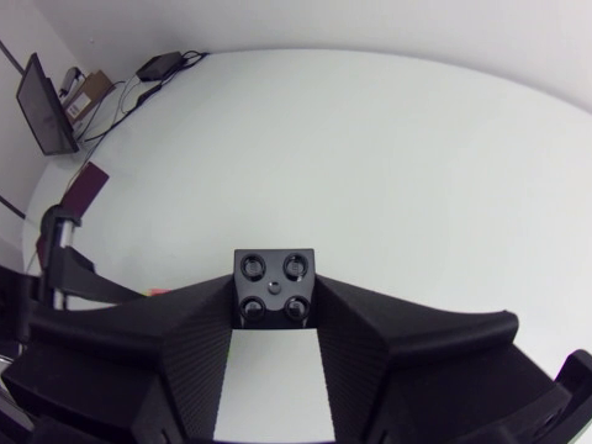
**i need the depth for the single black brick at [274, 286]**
Approx. 10.7 cm

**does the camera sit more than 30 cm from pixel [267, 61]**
Yes

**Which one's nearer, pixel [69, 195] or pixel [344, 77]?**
Pixel [344, 77]

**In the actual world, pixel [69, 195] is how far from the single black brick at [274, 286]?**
Approx. 90.5 cm

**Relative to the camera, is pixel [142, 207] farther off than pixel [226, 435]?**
Yes

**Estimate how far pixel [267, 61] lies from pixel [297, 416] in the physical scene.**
Approx. 71.9 cm

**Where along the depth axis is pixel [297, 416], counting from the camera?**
Approx. 23.8 cm

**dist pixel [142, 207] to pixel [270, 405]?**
Approx. 42.0 cm

